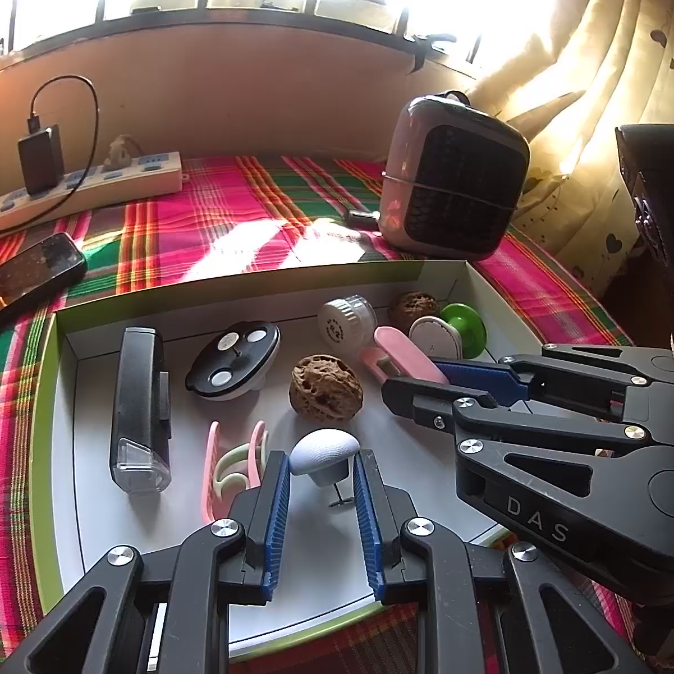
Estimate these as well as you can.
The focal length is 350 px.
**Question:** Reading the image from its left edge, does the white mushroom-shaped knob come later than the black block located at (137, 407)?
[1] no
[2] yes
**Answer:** 2

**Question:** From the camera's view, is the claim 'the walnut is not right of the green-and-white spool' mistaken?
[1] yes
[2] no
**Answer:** 2

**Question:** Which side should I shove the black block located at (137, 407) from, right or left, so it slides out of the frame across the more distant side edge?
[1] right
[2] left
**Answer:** 2

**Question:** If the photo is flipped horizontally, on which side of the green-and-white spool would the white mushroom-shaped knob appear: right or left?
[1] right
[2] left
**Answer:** 1

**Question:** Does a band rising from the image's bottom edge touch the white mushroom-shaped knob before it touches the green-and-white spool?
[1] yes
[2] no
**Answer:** 1

